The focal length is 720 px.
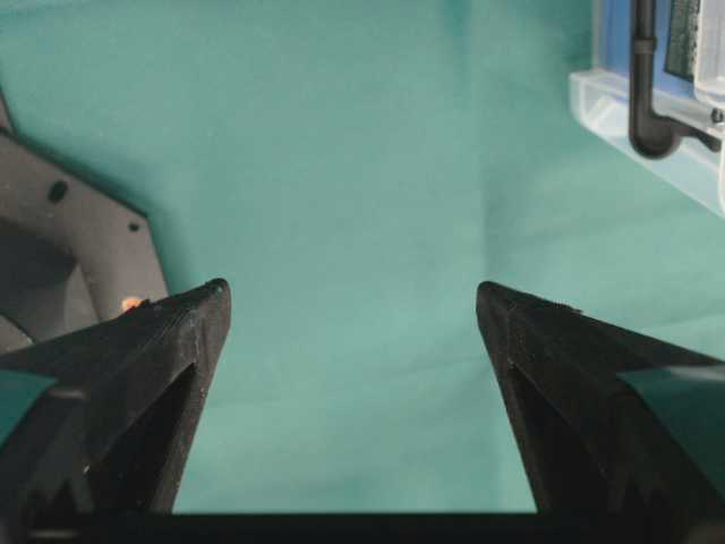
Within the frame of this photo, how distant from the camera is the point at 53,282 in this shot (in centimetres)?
38.4

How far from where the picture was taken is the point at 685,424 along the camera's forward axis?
0.090 m

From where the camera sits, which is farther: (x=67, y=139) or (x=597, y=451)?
(x=67, y=139)

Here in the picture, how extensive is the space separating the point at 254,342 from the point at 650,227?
0.247 m

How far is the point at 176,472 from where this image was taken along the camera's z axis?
133mm

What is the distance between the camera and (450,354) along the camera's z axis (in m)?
0.451

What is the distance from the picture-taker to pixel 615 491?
100 mm

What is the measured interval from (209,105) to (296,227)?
0.081 meters

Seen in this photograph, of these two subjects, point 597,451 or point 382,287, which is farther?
point 382,287

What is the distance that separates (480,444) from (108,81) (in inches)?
12.75

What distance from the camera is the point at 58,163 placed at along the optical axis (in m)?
0.365

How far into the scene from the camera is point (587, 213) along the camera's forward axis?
1.388ft

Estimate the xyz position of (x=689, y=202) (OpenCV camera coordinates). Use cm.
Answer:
(20.2, -3.8, 42.9)

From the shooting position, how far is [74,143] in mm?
367

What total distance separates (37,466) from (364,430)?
1.288 ft

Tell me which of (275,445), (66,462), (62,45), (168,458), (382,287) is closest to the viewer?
(66,462)

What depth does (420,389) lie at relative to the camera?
0.460 metres

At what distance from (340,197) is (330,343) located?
9.3 cm

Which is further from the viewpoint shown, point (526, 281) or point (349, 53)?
point (526, 281)

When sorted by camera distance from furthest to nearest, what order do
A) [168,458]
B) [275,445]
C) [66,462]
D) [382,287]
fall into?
[275,445] > [382,287] > [168,458] > [66,462]

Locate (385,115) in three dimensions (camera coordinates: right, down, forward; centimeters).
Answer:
(1.9, -8.0, 38.2)

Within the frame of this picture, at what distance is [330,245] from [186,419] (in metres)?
0.276

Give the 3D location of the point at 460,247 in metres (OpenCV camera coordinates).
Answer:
(0.064, -0.011, 0.421)
